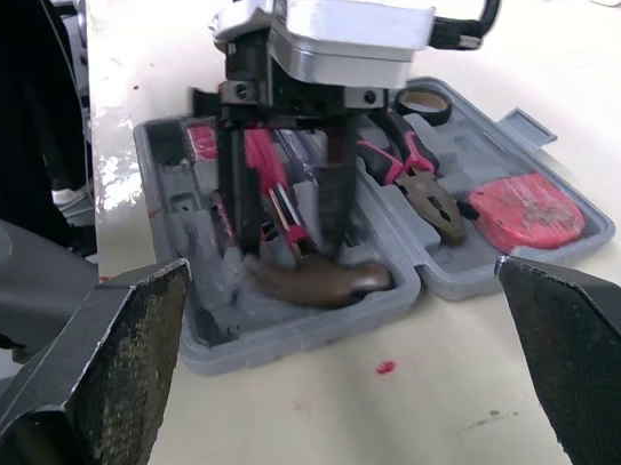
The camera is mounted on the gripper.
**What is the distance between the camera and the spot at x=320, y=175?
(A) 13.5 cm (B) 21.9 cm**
(B) 21.9 cm

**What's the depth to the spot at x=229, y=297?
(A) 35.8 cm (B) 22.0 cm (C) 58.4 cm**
(B) 22.0 cm

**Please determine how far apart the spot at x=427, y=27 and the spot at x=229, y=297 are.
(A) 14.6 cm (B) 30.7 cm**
(A) 14.6 cm

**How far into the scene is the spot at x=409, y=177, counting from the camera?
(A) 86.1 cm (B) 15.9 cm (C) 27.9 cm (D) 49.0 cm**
(C) 27.9 cm

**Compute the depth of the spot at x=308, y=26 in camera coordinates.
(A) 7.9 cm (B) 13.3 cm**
(B) 13.3 cm

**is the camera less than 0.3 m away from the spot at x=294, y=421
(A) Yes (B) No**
(A) Yes

